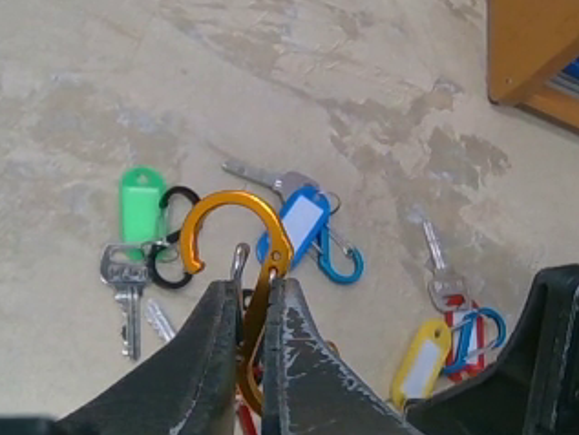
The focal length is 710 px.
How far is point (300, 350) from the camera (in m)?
0.10
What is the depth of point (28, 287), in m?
0.30
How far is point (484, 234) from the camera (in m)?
0.42
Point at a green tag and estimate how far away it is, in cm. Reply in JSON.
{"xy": [143, 185], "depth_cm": 33.9}
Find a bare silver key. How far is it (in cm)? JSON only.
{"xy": [446, 286], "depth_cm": 38.8}
